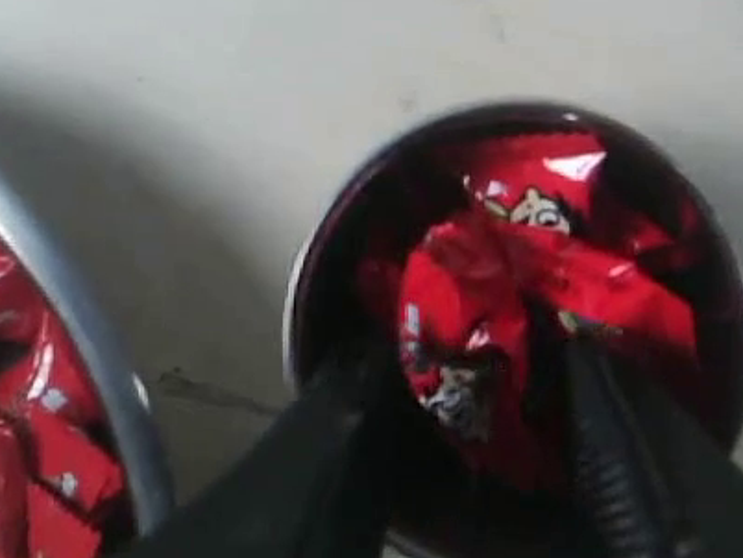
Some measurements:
Q: How far sideways, vertically and forward or back is the bowl at column 472, row 527 from the tool tip? A rough figure will do. Say it as you would aloud.
A: Zero centimetres left, then two centimetres down, then zero centimetres forward
